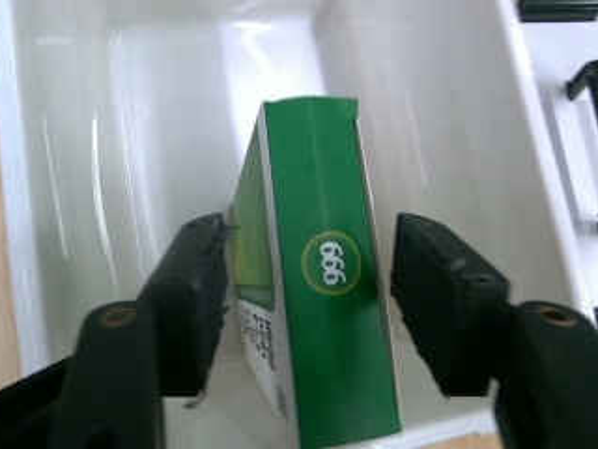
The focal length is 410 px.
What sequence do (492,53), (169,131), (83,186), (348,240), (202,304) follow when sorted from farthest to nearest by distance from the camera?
1. (169,131)
2. (83,186)
3. (492,53)
4. (348,240)
5. (202,304)

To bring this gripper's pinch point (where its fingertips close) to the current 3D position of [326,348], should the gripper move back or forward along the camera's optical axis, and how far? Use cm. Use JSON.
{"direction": "back", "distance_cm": 2.2}

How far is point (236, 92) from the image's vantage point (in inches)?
10.08

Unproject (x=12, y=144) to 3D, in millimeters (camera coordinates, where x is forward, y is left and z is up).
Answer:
(111, 82, 23)

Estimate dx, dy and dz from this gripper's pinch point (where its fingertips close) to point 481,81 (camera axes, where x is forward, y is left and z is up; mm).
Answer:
(57, -72, 65)

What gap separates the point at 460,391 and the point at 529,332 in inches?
0.80

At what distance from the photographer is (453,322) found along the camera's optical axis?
2.94 inches

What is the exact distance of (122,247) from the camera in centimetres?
22.8

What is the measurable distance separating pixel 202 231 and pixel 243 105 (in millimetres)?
181

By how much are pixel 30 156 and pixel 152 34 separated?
16.3 centimetres

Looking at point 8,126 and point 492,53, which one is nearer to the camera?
point 8,126

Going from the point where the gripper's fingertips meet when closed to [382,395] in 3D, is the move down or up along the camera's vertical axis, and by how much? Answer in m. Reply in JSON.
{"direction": "down", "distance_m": 0.032}

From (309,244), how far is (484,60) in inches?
4.50

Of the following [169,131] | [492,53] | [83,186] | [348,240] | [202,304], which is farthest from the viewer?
[169,131]

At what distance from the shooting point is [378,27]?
0.25 m

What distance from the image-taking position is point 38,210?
0.11m

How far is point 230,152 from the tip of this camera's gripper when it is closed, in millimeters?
154

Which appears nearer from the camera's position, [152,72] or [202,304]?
[202,304]

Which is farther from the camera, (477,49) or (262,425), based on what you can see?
(262,425)

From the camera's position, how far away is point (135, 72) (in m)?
0.24

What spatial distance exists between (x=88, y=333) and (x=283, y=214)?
6.2 centimetres

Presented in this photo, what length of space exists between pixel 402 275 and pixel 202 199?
0.17 meters

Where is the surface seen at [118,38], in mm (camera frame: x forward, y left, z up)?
(241, 110, 113)

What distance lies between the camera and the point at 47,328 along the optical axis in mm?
109

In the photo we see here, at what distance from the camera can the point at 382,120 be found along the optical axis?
0.829ft

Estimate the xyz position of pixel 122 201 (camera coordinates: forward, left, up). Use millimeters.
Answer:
(231, 103, 14)

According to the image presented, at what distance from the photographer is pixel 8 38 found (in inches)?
4.51
